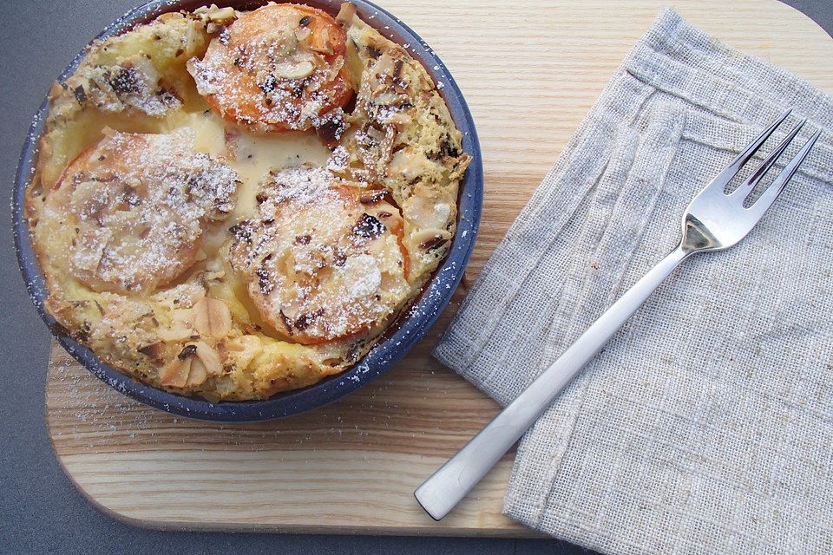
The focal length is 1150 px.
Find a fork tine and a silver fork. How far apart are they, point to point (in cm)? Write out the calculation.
Fork tine: at (783, 178), depth: about 35.8 cm
Silver fork: at (698, 235), depth: about 35.9 cm
Offset across the image: about 3.2 cm
Depth offset = 35.9 - 35.8 = 0.1 cm
Straight-line distance = sqrt(offset across the image^2 + depth offset^2) = sqrt(3.2^2 + 0.1^2) = 3.2 cm
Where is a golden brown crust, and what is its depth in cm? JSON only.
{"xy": [210, 264], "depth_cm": 33.4}
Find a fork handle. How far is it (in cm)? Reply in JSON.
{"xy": [536, 399], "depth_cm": 35.1}
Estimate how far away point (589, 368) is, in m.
0.354
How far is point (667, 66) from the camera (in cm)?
37.6
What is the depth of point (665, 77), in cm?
37.6
